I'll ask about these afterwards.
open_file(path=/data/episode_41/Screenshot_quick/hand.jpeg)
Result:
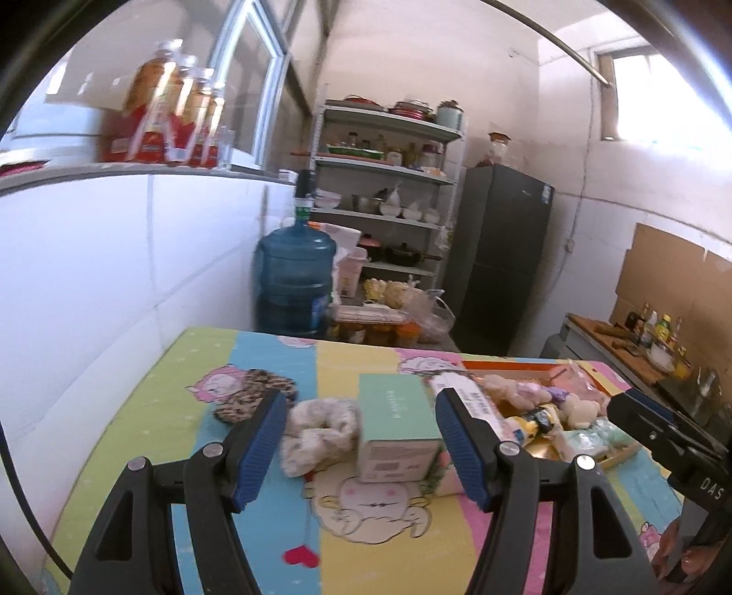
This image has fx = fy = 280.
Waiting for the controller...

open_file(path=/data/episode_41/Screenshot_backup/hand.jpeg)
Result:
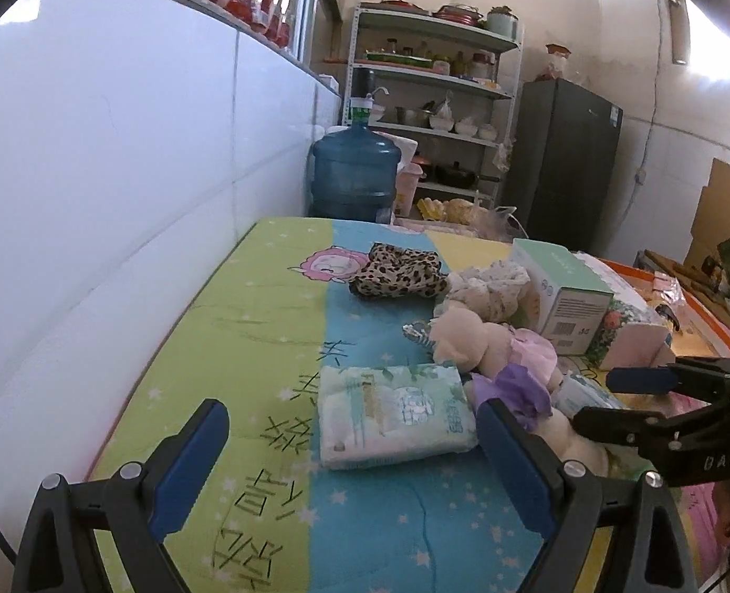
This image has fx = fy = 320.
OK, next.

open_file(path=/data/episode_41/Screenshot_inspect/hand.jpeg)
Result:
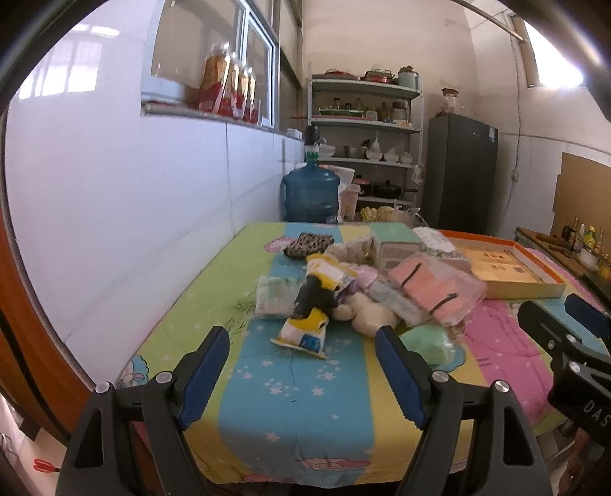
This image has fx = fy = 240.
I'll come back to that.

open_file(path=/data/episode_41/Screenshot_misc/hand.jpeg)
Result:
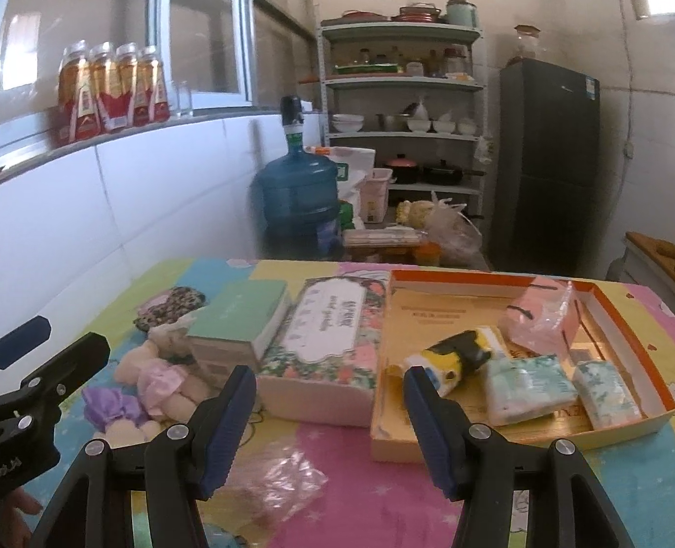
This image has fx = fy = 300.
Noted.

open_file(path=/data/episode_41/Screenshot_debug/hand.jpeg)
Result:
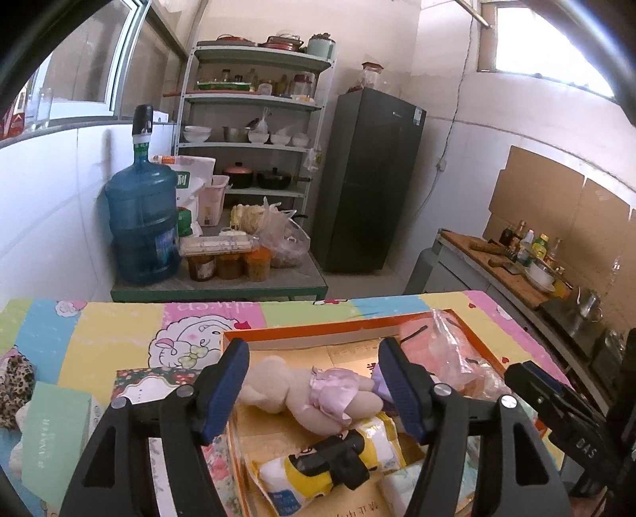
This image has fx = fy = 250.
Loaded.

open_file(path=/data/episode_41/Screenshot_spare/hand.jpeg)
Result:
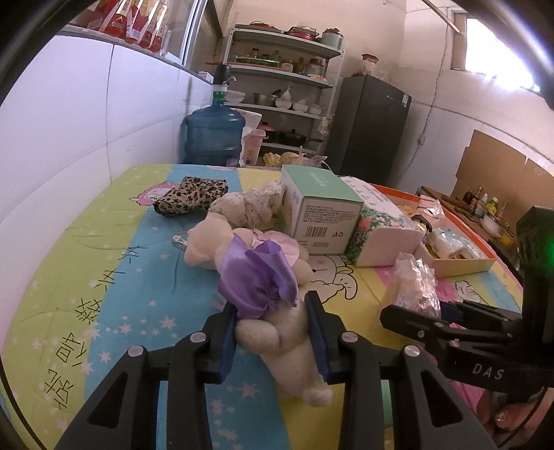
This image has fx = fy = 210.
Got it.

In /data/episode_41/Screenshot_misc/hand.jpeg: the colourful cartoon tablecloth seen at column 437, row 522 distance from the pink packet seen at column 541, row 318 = 0.21 m
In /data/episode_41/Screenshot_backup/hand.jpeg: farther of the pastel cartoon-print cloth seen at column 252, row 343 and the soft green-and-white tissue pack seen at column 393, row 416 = the pastel cartoon-print cloth
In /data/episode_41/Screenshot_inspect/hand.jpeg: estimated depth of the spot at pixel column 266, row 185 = 0.77 m
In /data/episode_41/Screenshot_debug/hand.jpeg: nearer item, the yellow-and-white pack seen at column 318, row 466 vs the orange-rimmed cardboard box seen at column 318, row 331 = the yellow-and-white pack
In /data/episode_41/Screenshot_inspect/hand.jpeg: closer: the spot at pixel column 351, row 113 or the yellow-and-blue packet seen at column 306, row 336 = the yellow-and-blue packet seen at column 306, row 336
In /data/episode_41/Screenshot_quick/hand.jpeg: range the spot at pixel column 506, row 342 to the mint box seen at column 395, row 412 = 2.16 m
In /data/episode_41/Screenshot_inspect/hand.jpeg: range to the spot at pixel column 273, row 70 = 0.94 m
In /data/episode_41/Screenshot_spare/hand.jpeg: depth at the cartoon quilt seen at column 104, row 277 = 0.14 m
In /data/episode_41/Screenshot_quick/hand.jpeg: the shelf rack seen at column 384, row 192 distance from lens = 1.95 m
